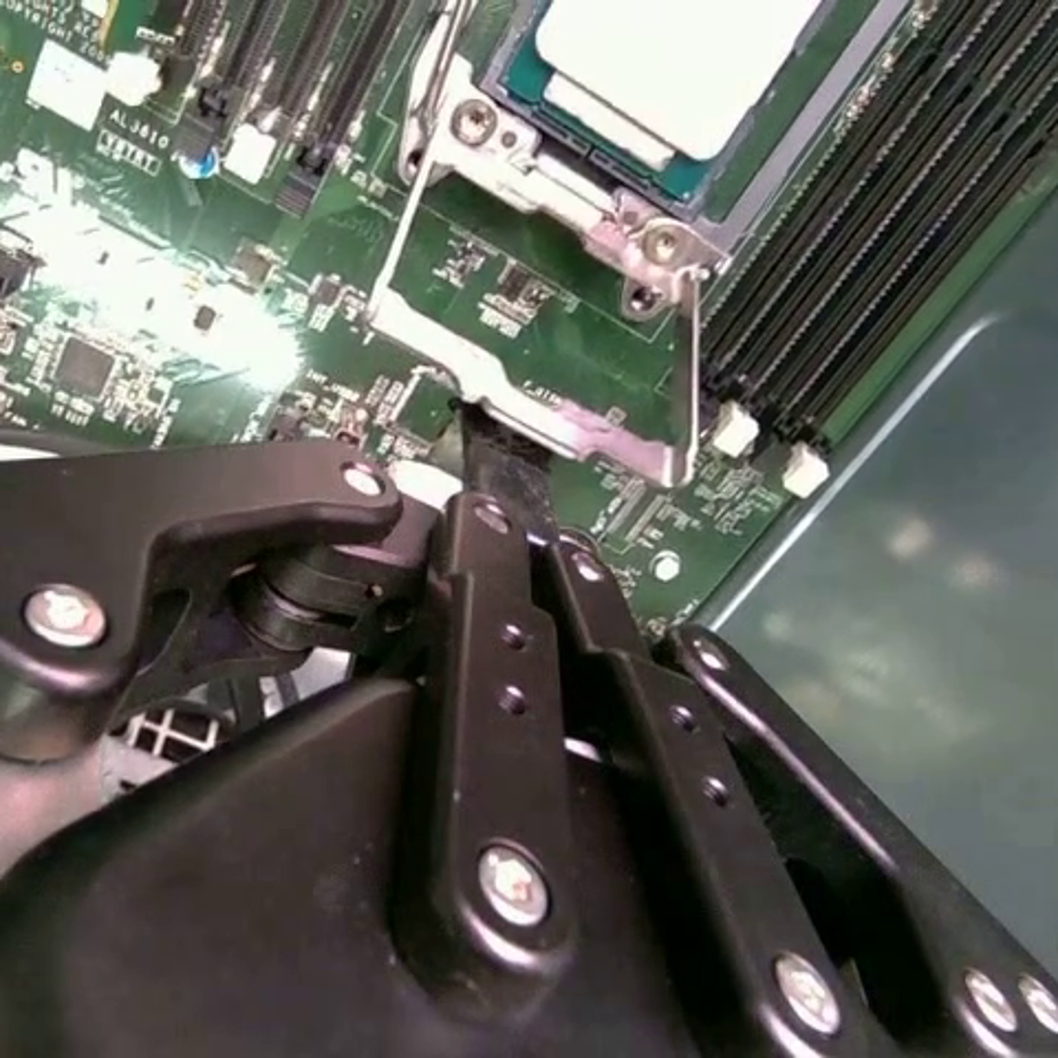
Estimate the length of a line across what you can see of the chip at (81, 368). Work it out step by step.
Physical size ≈ 1.1 cm
Opposite edges: (60, 359), (109, 380)
Size in the image = √((109 - 60)² + (380 - 359)²) = 53 px
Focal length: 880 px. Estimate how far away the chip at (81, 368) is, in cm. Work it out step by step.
Distance = focal length · physical size / size in the image = 880 · 1.1 / 53 = 18.3 cm
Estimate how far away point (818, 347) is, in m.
0.193
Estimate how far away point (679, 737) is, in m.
0.090
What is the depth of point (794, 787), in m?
0.102
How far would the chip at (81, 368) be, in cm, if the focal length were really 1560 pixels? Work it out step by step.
Distance = focal length · physical size / size in the image = 1560 · 1.1 / 53 = 32.4 cm
